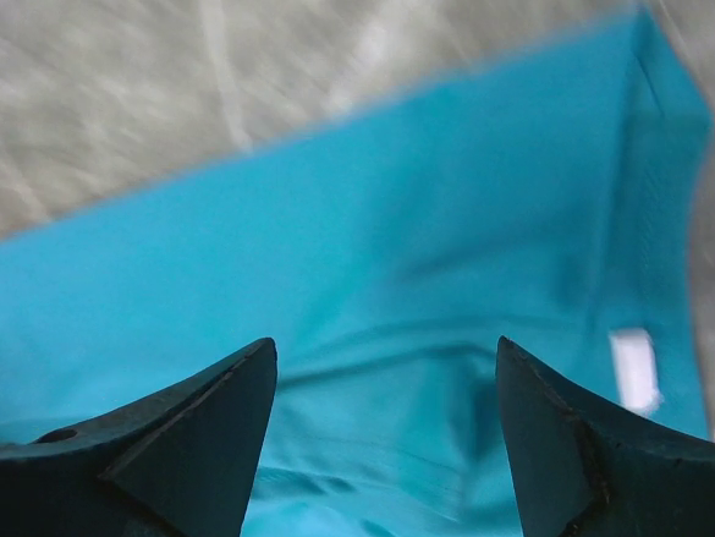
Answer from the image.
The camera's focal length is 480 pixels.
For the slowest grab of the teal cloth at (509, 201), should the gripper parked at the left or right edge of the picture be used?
Left

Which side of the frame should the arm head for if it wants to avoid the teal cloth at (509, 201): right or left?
Left

